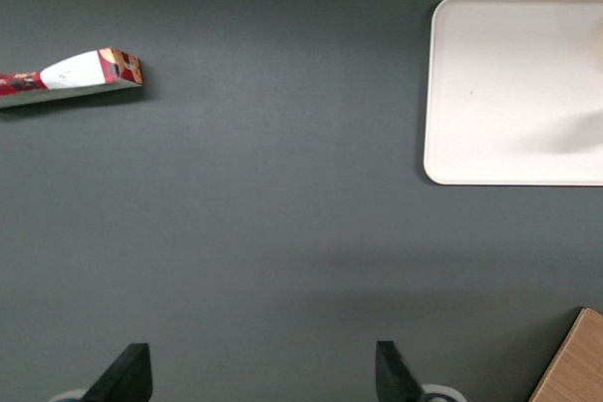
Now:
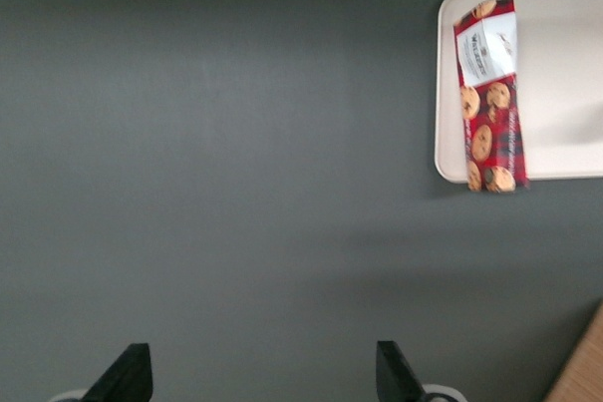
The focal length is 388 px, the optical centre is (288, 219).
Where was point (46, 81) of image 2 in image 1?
[27, 59]
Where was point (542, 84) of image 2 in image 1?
[528, 93]
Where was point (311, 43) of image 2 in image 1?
[306, 38]
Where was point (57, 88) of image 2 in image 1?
[38, 67]
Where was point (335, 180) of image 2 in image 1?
[324, 177]
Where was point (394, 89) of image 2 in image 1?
[386, 89]
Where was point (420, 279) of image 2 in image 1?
[404, 282]
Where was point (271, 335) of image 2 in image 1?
[251, 335]
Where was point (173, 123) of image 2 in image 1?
[161, 111]
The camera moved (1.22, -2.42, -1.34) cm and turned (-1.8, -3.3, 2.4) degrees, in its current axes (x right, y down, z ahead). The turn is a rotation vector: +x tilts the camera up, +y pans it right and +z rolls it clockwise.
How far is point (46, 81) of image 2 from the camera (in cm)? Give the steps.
Same point in image 1: (27, 59)
Lens distortion: small
Corrected for the turn = (27, 59) rotated by (1.8, 3.3, -2.4) degrees = (49, 61)
Shift in y = 61 - 81 = -20 px
Pixels from centre = 61 - 219 = -158 px
Depth = (focal length · move down - pixels from centre · move ahead) / shift = (388 · (-2.42) - (-158) · (-1.34)) / (-20) = (-938.96 - 211.72) / (-20) = -1150.68 / (-20) = 57.5 cm
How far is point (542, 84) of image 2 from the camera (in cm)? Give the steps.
Same point in image 1: (528, 93)
Lens distortion: small
Corrected for the turn = (528, 93) rotated by (1.8, 3.3, -2.4) degrees = (557, 63)
Shift in y = 63 - 84 = -21 px
Pixels from centre = 63 - 219 = -156 px
Depth = (focal length · move down - pixels from centre · move ahead) / shift = (388 · (-2.42) - (-156) · (-1.34)) / (-21) = (-938.96 - 209.04) / (-21) = -1148 / (-21) = 54.7 cm
